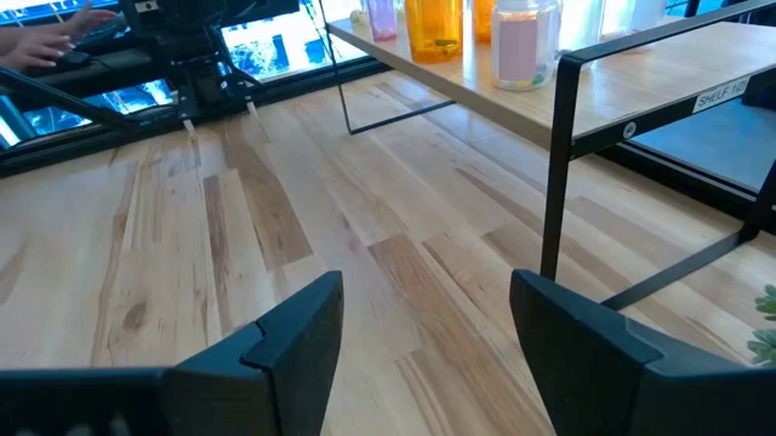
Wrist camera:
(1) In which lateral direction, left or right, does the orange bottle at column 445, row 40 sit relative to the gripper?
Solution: right
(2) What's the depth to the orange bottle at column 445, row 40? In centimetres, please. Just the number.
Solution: 27.7
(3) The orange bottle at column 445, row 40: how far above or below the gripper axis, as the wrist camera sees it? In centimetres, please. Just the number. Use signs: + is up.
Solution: +7.6
